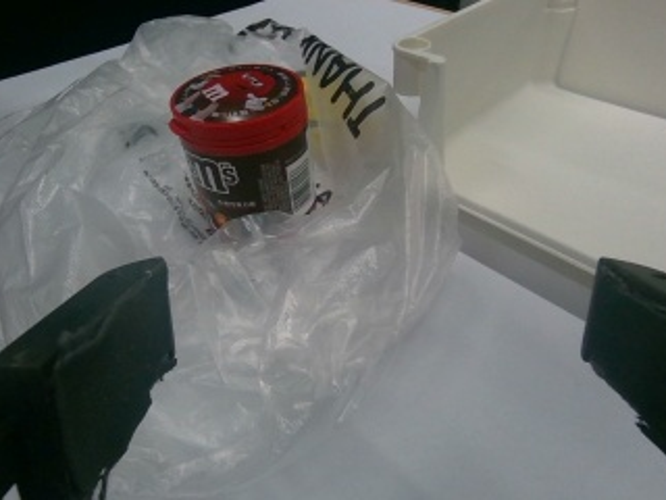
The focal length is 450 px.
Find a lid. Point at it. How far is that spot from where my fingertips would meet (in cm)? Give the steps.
Where the fingertips would meet: pixel (374, 275), depth ~ 11.2 cm
Lid: pixel (240, 105), depth ~ 20.2 cm
Forward = object depth - fingertip depth = 20.2 - 11.2 = 9.0 cm
Right of the fingertips ~ -5.2 cm
Down from the fingertips ~ -7.1 cm
Total distance = sqrt(forward**2 + right**2 + down**2) = sqrt(9.0**2 + (-5.2)**2 + (-7.1)**2) = 12.6 cm
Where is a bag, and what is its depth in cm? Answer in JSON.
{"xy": [304, 288], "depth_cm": 18.0}
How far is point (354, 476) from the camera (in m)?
0.16
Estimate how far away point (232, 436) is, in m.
0.15
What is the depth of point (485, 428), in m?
0.17
